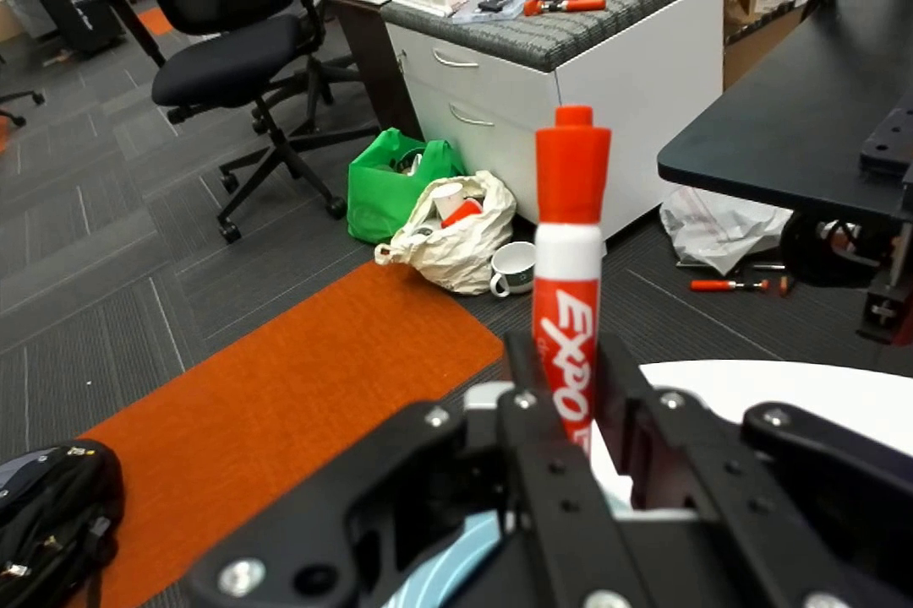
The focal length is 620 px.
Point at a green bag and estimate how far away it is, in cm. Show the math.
Position in the image: (374, 199)
Endpoints: (346, 218), (437, 140)
Apparent size = √((437 - 346)² + (218 - 140)²) = 120 px
Actual size ≈ 33.9 cm
Distance = focal length · actual size / apparent size = 620 · 33.9 / 120 = 175.2 cm
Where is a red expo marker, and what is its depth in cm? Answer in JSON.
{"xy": [569, 279], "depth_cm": 14.9}
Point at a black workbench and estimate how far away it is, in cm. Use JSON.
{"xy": [755, 152], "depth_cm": 48.3}
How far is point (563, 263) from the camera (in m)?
0.148
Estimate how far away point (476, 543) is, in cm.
22.0
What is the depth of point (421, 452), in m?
0.109
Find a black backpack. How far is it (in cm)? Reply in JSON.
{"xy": [38, 523], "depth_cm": 111.4}
